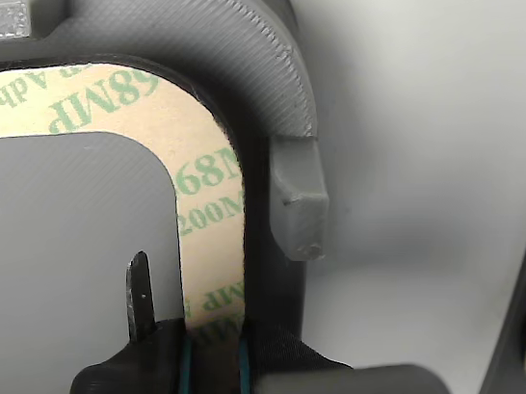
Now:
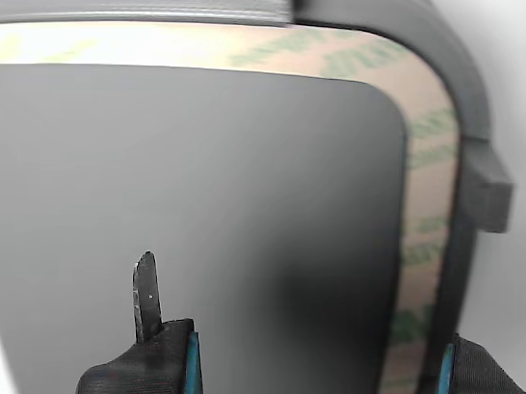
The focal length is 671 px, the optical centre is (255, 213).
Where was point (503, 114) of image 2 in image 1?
[357, 97]
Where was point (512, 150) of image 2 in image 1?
[373, 138]
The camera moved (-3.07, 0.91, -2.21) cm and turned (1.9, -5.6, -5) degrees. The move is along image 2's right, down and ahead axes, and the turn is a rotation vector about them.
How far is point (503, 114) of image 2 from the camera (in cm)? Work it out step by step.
Match in image 1: (357, 97)
Lens distortion: too large to triangulate
Depth by eye ≈ 18.9 cm
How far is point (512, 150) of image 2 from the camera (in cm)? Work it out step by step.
Match in image 1: (373, 138)
Lens distortion: too large to triangulate
Depth by eye ≈ 19.5 cm
